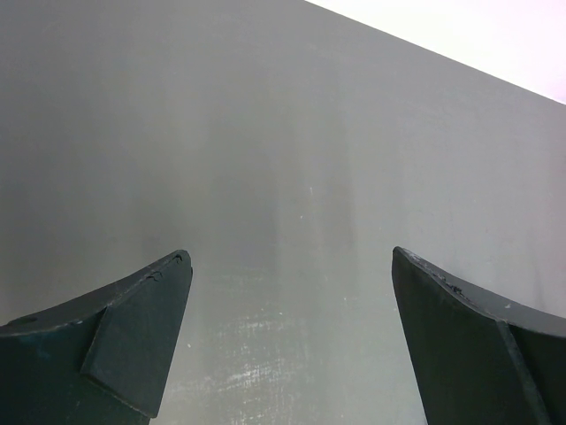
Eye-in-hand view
Input: Compute the depth of the surface at (333, 227) in camera coordinates. Measure in metres. Just the number.
Output: 0.279
Input: Compute the depth of the surface at (490, 345) in camera coordinates. Measure in metres. Just the number.
Output: 0.074
Input: Compute the depth of the surface at (296, 103) in camera coordinates. Measure in metres. Just the number.
Output: 0.280
Input: Compute the depth of the surface at (518, 312) in camera coordinates. Measure in metres. Just the number.
Output: 0.079
Input: Compute the depth of the surface at (25, 399) in camera coordinates. Measure in metres. Just the number.
Output: 0.061
Input: Compute the depth of the surface at (533, 133) in camera coordinates. Measure in metres. Just the number.
Output: 0.471
Input: Looking at this photo, what's the depth of the surface at (424, 176) (metres)? Just the number.
Output: 0.344
